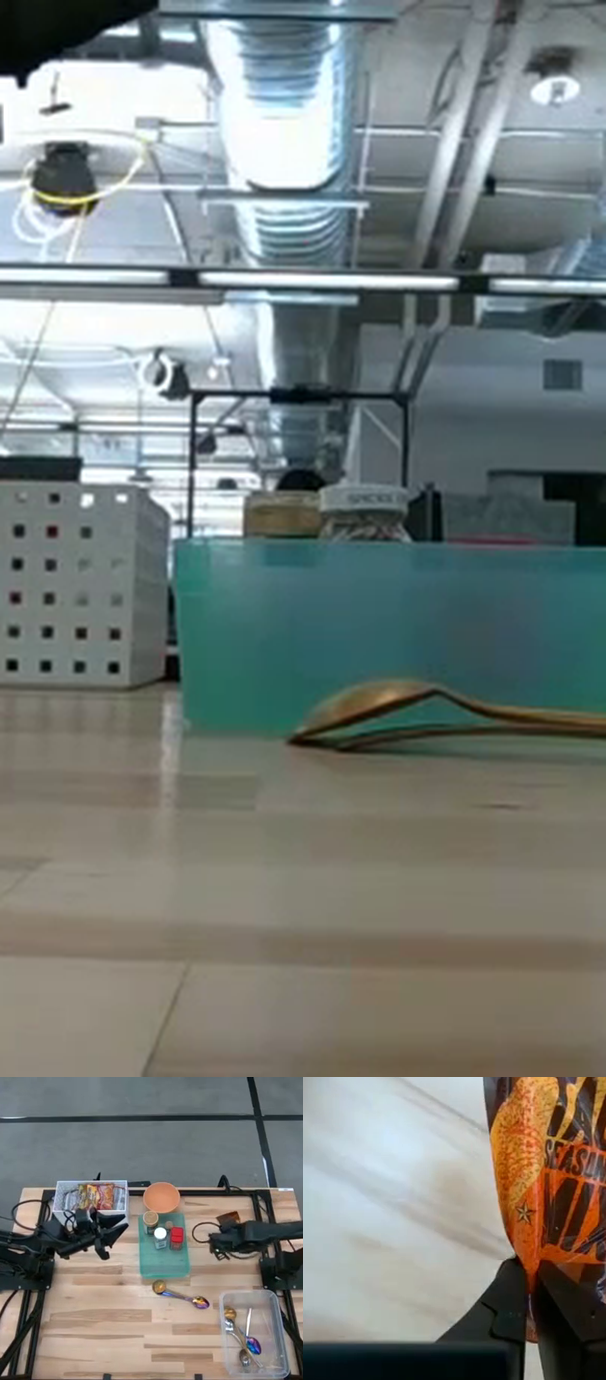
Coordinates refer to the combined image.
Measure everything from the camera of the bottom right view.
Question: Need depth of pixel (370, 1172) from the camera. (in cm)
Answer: 21 centimetres

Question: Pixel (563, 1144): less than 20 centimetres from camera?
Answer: yes

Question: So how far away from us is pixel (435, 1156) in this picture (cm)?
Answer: 21 centimetres

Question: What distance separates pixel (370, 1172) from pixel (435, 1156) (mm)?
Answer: 40 millimetres

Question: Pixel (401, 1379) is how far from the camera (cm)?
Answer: 4 centimetres

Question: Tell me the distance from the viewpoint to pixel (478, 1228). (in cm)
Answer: 22 centimetres

